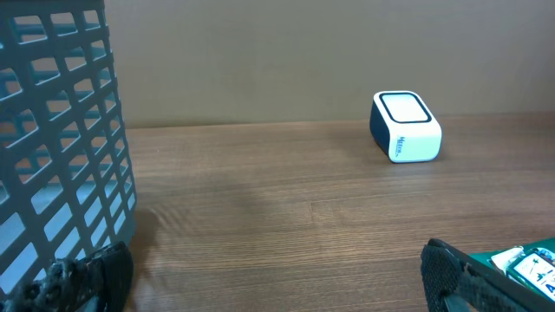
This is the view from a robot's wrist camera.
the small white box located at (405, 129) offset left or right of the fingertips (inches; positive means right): +7.9
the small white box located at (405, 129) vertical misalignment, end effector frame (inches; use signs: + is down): +3.4
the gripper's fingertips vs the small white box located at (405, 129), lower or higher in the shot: lower
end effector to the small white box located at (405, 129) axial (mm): 351
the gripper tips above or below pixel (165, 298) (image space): above
